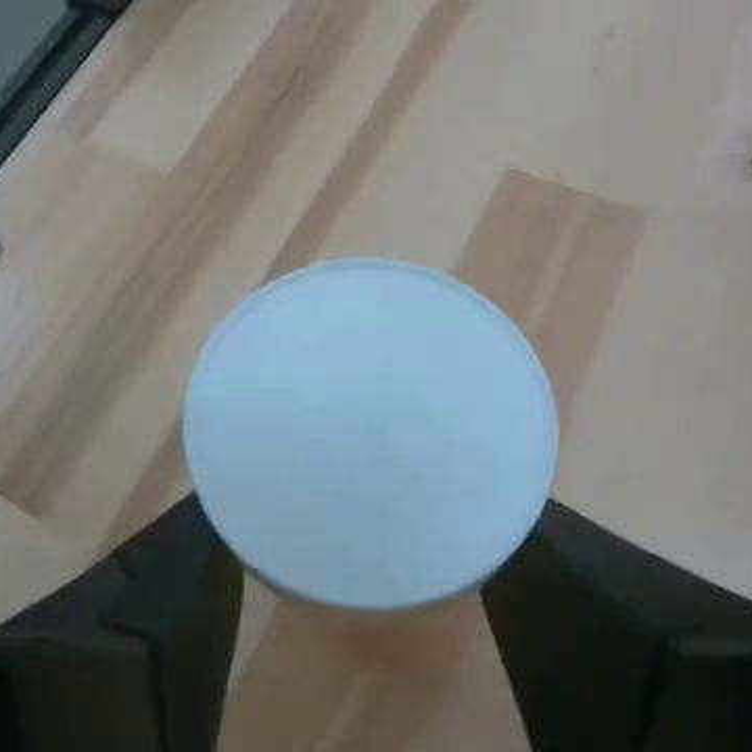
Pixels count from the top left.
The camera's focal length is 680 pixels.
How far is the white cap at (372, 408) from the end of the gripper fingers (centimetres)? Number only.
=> 3.6
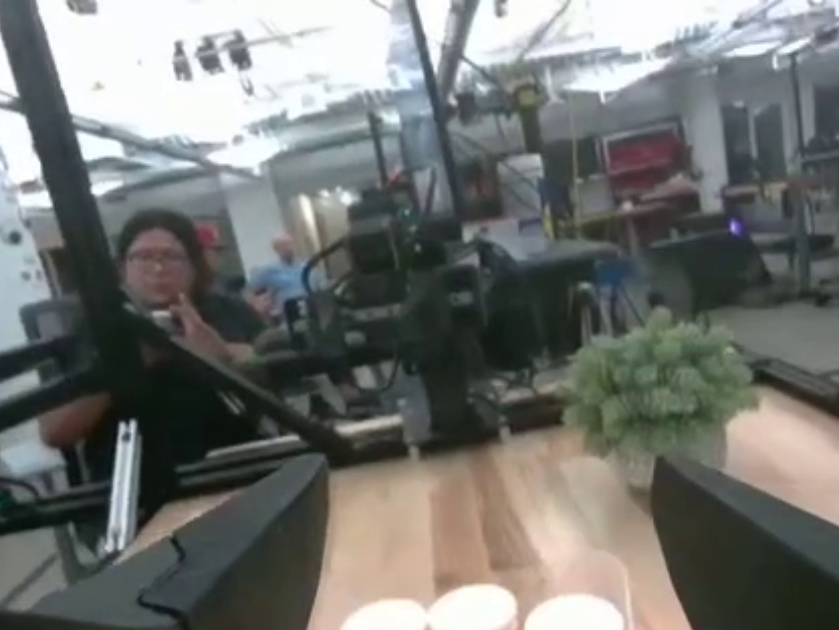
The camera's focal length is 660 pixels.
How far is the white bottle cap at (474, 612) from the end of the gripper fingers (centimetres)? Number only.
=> 24.2
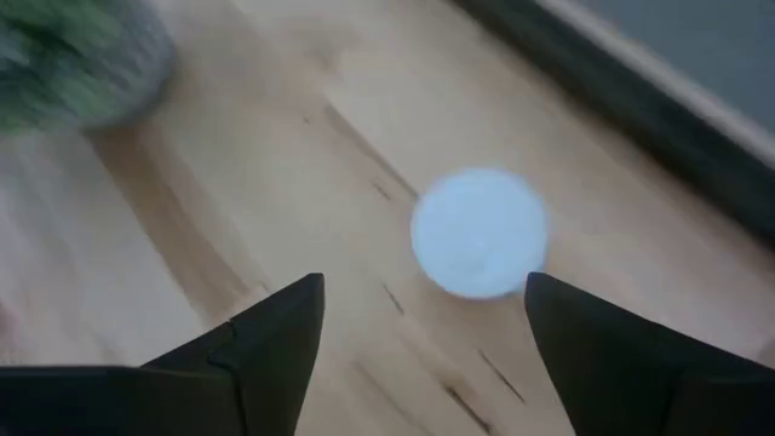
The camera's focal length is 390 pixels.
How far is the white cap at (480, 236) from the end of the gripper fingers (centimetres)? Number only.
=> 3.4
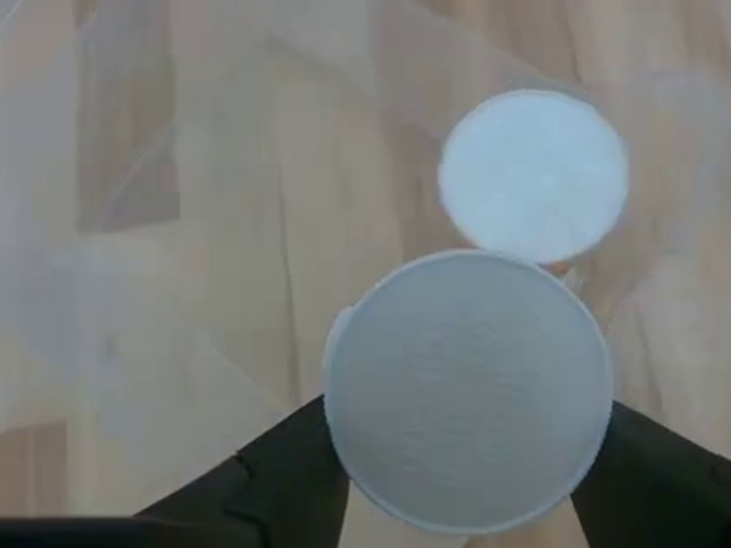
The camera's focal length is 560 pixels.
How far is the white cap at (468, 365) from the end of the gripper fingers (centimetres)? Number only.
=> 2.5
